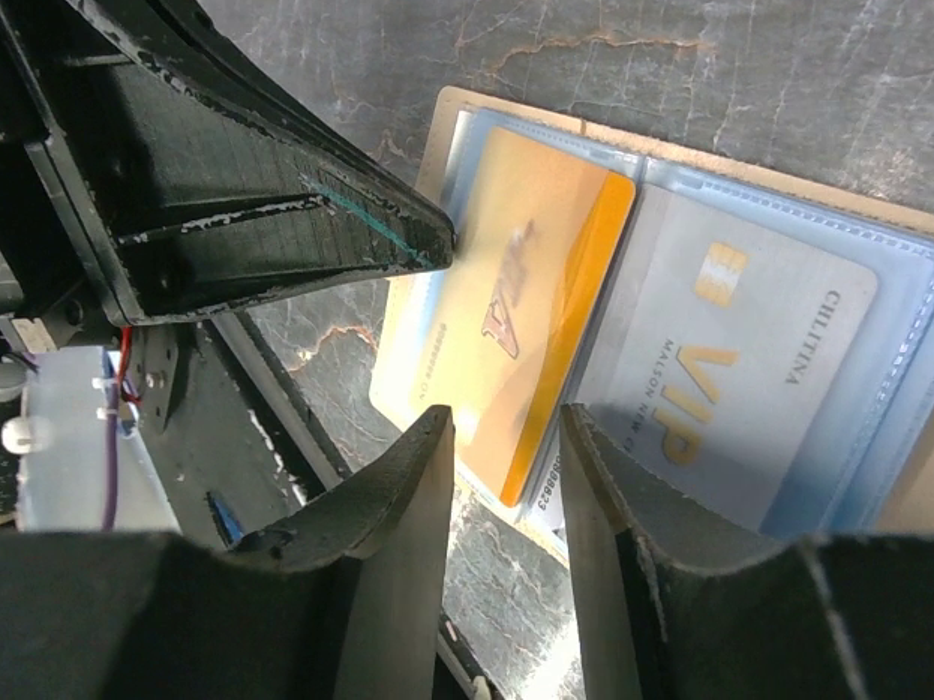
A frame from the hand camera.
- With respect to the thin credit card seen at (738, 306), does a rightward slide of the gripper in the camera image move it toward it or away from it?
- toward it
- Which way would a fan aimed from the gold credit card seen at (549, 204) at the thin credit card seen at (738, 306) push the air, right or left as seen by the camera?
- right
